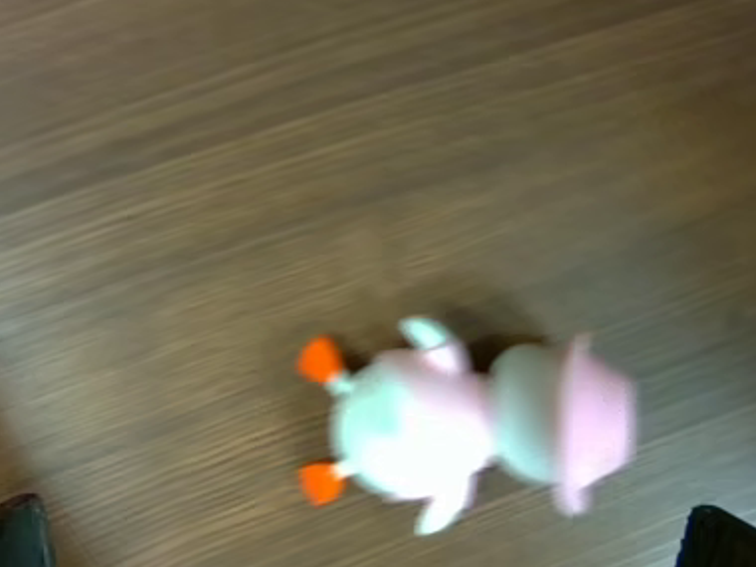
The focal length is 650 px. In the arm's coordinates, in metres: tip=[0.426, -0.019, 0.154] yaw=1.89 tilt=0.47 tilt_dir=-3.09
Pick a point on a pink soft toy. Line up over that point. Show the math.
Pink soft toy: pixel (428, 422)
Where the gripper would land: (322, 387)
Offset right in the image ≈ 0.034 m
Offset up in the image ≈ -0.006 m
Image right, in the arm's axes = (cos(yaw), sin(yaw)) = (cos(1.89), sin(1.89)) = (-0.314, 0.949)
Image up, in the arm's axes = (-sin(yaw), cos(yaw)) = (-0.949, -0.314)
Move = offset right × image right + offset up × image up = 0.034 × (-0.314, 0.949) + (-0.006) × (-0.949, -0.314) = (-0.005, 0.034) m
Goal = tip + move = (0.426, -0.019) + (-0.005, 0.034) = (0.421, 0.015) m
Distance to move = √((-0.005)² + 0.034²) = 0.034 m
Already lined up (within 0.02 m)? 0.034 ≥ 0.02, so no
